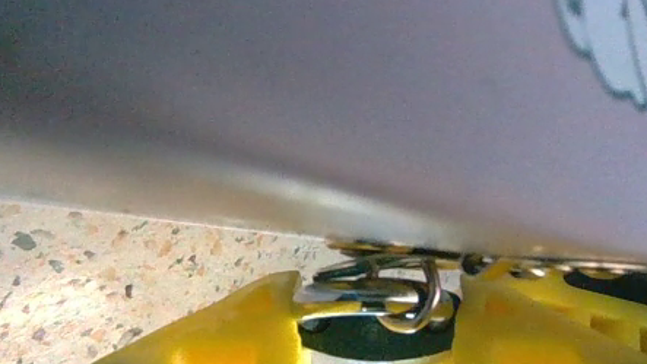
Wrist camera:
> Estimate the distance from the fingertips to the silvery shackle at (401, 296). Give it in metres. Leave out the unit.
0.012
